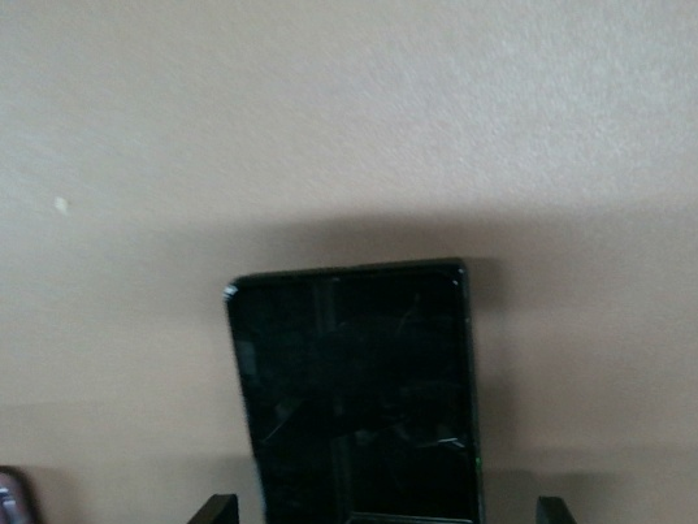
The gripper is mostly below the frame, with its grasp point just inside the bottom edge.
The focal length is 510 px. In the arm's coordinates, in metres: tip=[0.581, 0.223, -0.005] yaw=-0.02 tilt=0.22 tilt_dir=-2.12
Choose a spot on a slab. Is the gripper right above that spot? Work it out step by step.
Slab: pixel (358, 442)
Spot straight below the gripper: (388, 508)
Offset right in the image: about -0.004 m
Offset up in the image: about 0.035 m
Image right, in the arm's axes = (cos(yaw), sin(yaw)) = (cos(-0.02), sin(-0.02)) = (1.000, -0.020)
Image up, in the arm's axes = (-sin(yaw), cos(yaw)) = (0.020, 1.000)
Move = offset right * image right + offset up * image up = -0.004 * (1.000, -0.020) + 0.035 * (0.020, 1.000) = (-0.003, 0.035) m
New position = tip + move = (0.581, 0.223) + (-0.003, 0.035) = (0.578, 0.258) m
Length of the move = sqrt((-0.003)^2 + 0.035^2) = 0.035 m
Lined up (within 0.02 m)? 0.035 >= 0.02, so no
